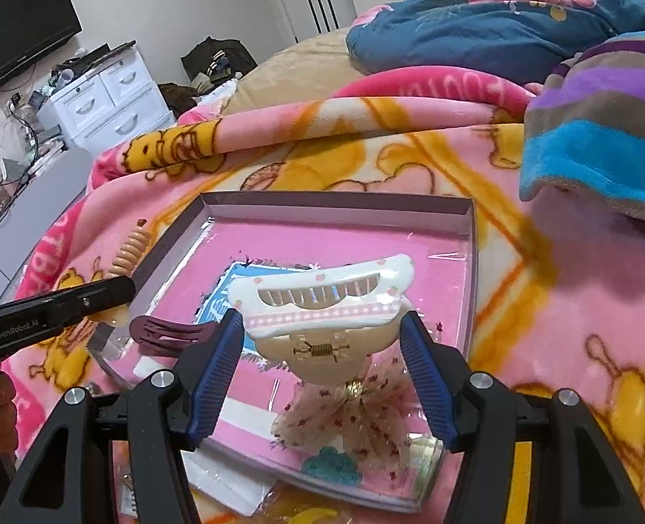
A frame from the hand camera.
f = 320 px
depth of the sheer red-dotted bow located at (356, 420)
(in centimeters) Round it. 17 centimeters
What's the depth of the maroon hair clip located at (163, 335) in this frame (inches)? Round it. 10 inches
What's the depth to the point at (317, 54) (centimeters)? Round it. 95 centimeters
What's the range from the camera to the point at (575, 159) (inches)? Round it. 6 inches
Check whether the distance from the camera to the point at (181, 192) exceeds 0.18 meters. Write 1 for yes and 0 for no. 1
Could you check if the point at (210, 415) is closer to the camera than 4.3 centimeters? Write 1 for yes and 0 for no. 0
